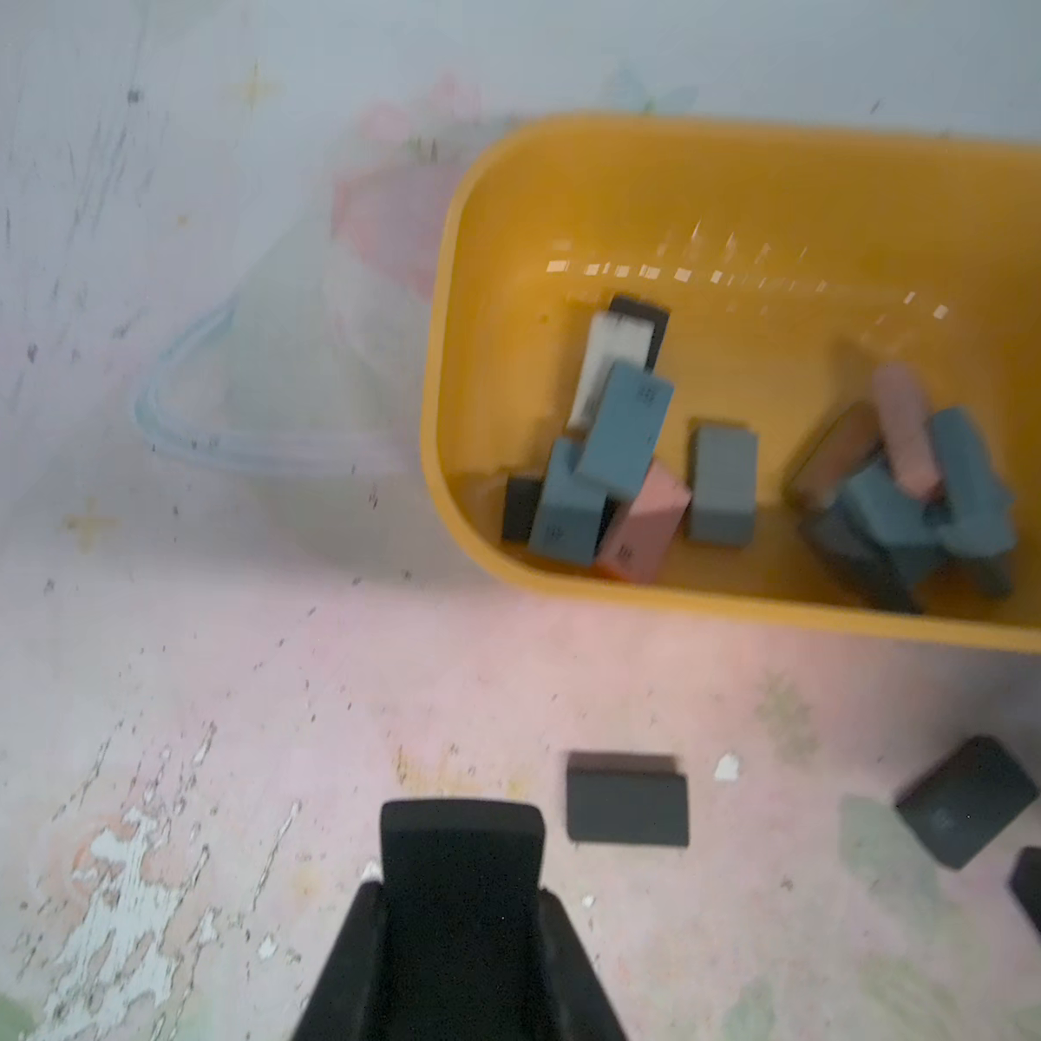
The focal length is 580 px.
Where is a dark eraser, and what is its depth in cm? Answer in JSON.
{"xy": [962, 804], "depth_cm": 21.7}
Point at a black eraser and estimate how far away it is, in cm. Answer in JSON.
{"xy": [627, 305], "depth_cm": 24.2}
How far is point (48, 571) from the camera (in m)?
0.252
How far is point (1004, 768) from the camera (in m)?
0.218
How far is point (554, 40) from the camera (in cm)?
28.7
